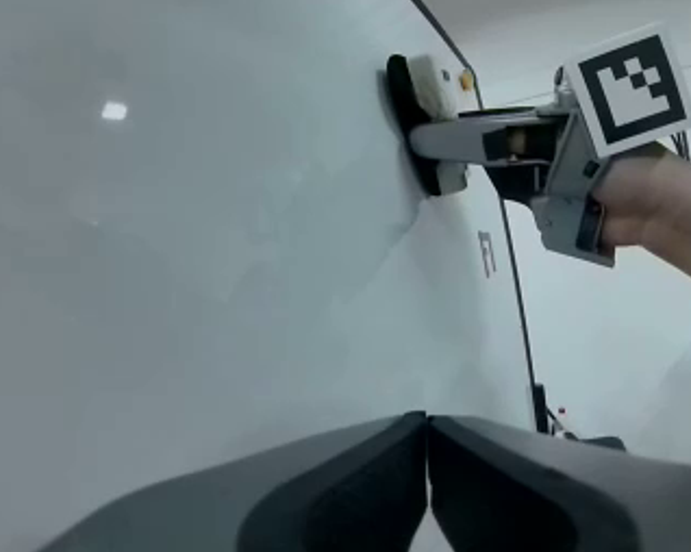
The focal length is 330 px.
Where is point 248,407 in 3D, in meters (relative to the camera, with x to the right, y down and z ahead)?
(-0.038, 0.050, 0.124)

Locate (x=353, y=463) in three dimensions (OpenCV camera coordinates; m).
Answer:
(0.001, 0.046, 0.076)

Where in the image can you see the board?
(42, 179)

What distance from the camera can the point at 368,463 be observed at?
0.077 meters

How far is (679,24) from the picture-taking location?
2.934 ft

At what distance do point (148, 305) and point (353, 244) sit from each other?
0.110m

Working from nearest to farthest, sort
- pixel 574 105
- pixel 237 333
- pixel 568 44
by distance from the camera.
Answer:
pixel 237 333, pixel 574 105, pixel 568 44

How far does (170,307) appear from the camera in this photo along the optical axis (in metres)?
0.107

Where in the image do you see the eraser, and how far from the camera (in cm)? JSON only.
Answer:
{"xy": [407, 114], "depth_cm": 23.8}

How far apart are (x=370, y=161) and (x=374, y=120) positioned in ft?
0.119

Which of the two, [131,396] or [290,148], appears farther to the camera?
[290,148]

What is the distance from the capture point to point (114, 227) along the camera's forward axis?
0.095 metres

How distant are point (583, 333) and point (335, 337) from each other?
1.619 meters

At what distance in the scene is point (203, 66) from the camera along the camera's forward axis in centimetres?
12.0

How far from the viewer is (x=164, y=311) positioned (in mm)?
105

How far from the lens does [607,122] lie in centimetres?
13.7

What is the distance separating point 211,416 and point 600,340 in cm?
170.9

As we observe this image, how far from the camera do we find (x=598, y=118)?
5.47 inches

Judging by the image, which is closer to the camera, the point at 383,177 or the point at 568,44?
the point at 383,177
